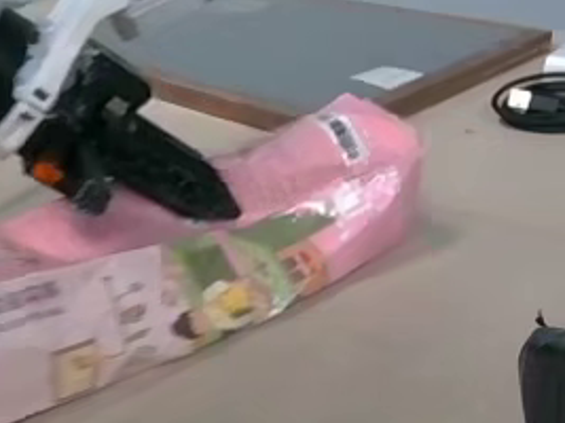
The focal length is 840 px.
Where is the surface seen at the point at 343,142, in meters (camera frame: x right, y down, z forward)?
(0.028, -0.032, 0.406)

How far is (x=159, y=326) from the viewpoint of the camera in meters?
0.338

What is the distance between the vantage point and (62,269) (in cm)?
30.8

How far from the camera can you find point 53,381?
0.310 m

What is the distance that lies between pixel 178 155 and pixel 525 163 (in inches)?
9.90

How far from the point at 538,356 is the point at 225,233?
266mm

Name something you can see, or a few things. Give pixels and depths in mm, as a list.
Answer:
- carton [117,284]: 323 mm

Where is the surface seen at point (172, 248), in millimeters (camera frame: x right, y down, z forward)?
(-45, 15, 339)

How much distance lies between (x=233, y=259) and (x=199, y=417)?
0.242 feet

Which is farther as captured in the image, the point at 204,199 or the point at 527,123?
the point at 527,123

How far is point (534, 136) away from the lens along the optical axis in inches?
22.34

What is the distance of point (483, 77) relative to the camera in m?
0.652

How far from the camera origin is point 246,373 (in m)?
0.338

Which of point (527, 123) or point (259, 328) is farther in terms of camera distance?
point (527, 123)

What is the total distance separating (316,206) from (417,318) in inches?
2.67

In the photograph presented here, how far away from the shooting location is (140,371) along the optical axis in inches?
13.21

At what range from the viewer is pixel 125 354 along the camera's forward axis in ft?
1.081
